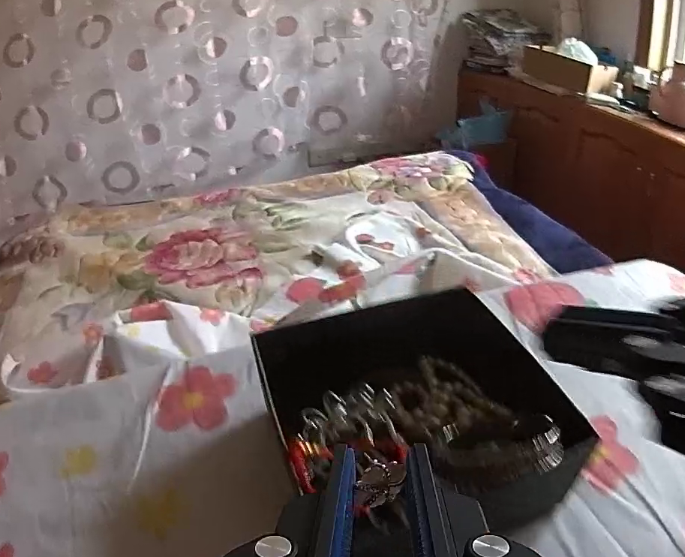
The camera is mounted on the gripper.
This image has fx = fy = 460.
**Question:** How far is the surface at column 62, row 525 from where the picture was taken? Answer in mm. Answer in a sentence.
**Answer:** The depth of the surface at column 62, row 525 is 195 millimeters.

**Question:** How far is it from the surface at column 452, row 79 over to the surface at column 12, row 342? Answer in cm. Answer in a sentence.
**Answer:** In the real scene, the surface at column 452, row 79 and the surface at column 12, row 342 are separated by 207.2 centimeters, point to point.

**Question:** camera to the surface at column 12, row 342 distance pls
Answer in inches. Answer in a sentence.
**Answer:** In camera coordinates, the surface at column 12, row 342 has a depth of 27.3 inches.

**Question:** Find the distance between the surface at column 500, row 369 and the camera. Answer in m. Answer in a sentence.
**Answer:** The camera is separated from the surface at column 500, row 369 by 0.235 meters.

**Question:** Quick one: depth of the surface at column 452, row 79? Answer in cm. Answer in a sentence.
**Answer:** From where the picture was taken, the surface at column 452, row 79 is about 206.2 centimeters away.

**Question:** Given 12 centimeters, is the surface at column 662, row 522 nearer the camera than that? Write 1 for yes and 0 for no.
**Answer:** 0

